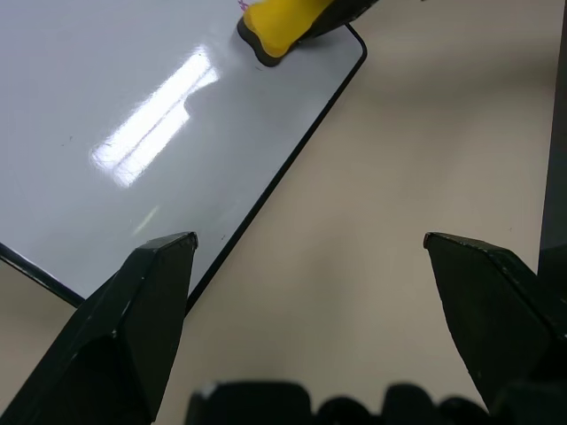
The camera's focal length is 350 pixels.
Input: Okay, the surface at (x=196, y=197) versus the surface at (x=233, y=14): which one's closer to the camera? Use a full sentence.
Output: Comparing the surface at (x=196, y=197) with the surface at (x=233, y=14), the nearer to the camera is the surface at (x=196, y=197).
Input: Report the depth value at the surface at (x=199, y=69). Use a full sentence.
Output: The range from the camera to the surface at (x=199, y=69) is 7.9 inches.
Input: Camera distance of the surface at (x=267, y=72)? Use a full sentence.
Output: The distance from the camera to the surface at (x=267, y=72) is 8.9 inches.
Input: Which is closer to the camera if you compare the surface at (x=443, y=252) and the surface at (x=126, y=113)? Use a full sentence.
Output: Between the surface at (x=443, y=252) and the surface at (x=126, y=113), the one that comes first in depth is the surface at (x=443, y=252).
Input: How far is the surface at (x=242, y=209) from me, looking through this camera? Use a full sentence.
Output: Measured from the camera, the surface at (x=242, y=209) is 7.7 inches away.
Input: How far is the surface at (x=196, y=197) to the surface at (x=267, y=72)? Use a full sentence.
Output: Measured point to point, the surface at (x=196, y=197) and the surface at (x=267, y=72) are 4.0 inches apart.
